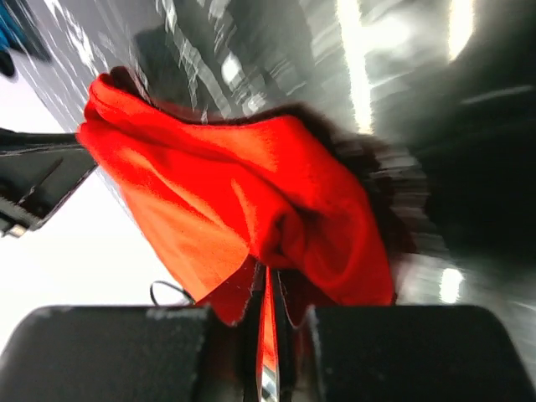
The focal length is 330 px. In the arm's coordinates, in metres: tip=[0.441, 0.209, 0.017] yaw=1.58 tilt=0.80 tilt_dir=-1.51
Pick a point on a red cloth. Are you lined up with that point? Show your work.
Red cloth: pixel (207, 198)
Where the gripper would land if lowered vertically: (281, 234)
Offset right in the picture: about -0.028 m
Offset up in the picture: about 0.019 m
Picture right, in the arm's axes = (cos(yaw), sin(yaw)) = (cos(1.58), sin(1.58)) = (-0.009, 1.000)
Picture up, in the arm's axes = (-sin(yaw), cos(yaw)) = (-1.000, -0.009)
Move = offset right * picture right + offset up * picture up = -0.028 * (-0.009, 1.000) + 0.019 * (-1.000, -0.009) = (-0.019, -0.028) m
New position = tip + move = (0.441, 0.209) + (-0.019, -0.028) = (0.422, 0.181) m
Length of the move = sqrt((-0.019)^2 + (-0.028)^2) = 0.034 m
Lined up (within 0.02 m)? 0.034 >= 0.02, so no
